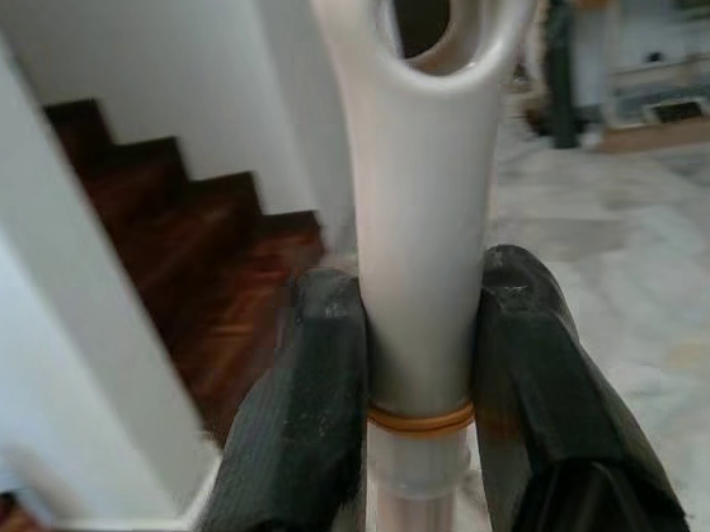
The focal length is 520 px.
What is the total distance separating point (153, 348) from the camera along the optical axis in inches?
36.44

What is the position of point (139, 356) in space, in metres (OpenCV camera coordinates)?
(-0.364, 0.152, 0.895)

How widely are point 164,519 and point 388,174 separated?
3.589 ft

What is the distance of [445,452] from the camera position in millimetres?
98

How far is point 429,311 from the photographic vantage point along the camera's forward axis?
7.9 cm

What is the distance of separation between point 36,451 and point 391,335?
1.119 metres

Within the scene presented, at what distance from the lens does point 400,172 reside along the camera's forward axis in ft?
0.225

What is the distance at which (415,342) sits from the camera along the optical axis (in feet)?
0.268

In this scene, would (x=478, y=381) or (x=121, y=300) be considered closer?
(x=478, y=381)

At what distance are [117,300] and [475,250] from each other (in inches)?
35.02

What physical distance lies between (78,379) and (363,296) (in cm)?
92.2

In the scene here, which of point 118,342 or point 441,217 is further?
point 118,342

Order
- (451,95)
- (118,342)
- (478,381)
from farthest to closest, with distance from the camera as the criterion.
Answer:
(118,342) → (478,381) → (451,95)

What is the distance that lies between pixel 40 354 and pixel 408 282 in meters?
0.945

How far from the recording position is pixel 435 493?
0.351 ft

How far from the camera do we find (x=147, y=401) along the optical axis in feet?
2.966

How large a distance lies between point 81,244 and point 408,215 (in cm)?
86.9

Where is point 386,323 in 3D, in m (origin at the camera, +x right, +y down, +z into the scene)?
(0.005, 0.009, 0.081)

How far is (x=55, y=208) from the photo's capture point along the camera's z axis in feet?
2.616

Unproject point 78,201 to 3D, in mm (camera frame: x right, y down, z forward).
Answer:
(-431, -101, 828)

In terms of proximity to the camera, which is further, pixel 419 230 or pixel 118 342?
pixel 118 342

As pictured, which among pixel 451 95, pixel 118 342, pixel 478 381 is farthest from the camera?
pixel 118 342

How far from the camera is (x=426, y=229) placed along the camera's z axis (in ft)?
0.238
